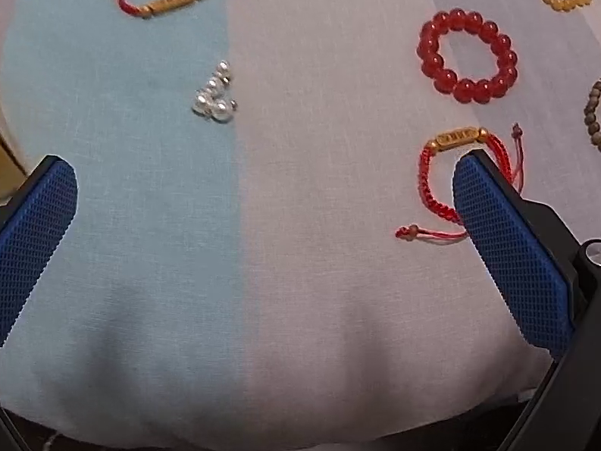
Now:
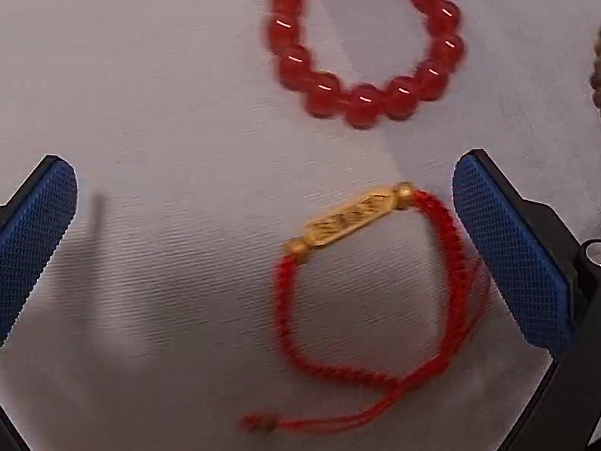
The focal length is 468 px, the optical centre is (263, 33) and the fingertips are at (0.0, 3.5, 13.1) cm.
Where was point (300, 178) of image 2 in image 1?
[432, 118]
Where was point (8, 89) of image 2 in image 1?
[269, 43]
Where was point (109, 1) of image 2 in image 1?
[331, 10]
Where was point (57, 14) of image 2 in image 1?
[299, 9]
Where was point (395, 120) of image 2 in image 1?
[478, 103]
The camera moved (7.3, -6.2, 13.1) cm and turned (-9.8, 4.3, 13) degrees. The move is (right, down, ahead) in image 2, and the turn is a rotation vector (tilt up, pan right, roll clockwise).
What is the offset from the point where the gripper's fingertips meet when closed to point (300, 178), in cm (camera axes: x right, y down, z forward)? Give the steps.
Same point in image 1: (432, 118)
Lens distortion: small
With the camera's turn undone = (432, 118) rotated by (9.8, -4.3, -13) degrees = (397, 2)
Shift in y = 2 - 178 = -176 px
Pixels from centre = 2 - 33 = -31 px
Depth = (focal length * move down - pixels from centre * move ahead) / shift = (468 * (-6.2) - (-31) * 13.1) / (-176) = (-2901.6 - (-406.1)) / (-176) = -2495.5 / (-176) = 14.2 cm
Right of the camera ~ 1.2 cm
Down from the camera ~ 4.5 cm
From the fingertips = (right, down, depth) - fingertips = (1.2, 4.5, 14.2) - (0.0, 3.5, 13.1) = (1.2, 1.0, 1.1) cm
If I closed now, would that point be between the fingertips? maybe
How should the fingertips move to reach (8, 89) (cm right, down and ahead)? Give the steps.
Same point in image 1: (269, 43)
Lens distortion: too large to triangulate
Depth ~ 15.4 cm
Right of the camera ~ -9.4 cm
Down from the camera ~ 2.1 cm
From the fingertips = (right, down, depth) - fingertips = (-9.4, 2.1, 15.4) - (0.0, 3.5, 13.1) = (-9.4, -1.4, 2.3) cm
If I closed now, would that point be between the fingertips? no
